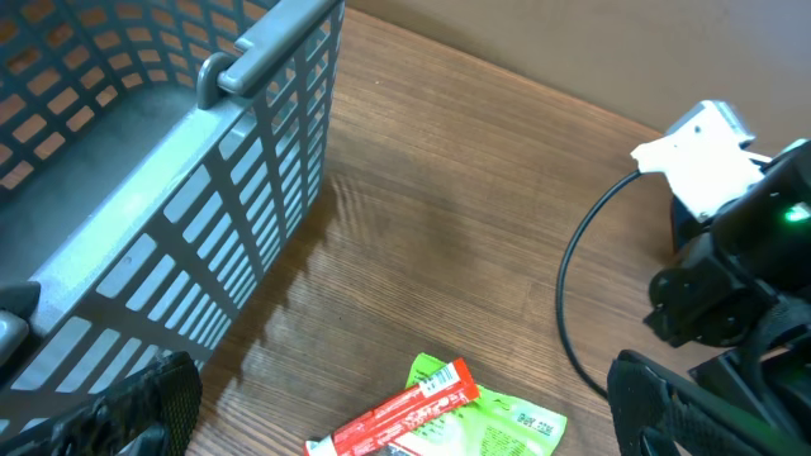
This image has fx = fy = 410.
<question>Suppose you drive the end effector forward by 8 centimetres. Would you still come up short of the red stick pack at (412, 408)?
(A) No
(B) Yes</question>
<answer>(B)</answer>
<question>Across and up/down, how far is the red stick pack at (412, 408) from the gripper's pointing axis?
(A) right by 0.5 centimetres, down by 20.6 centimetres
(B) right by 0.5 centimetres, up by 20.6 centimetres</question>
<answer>(A)</answer>
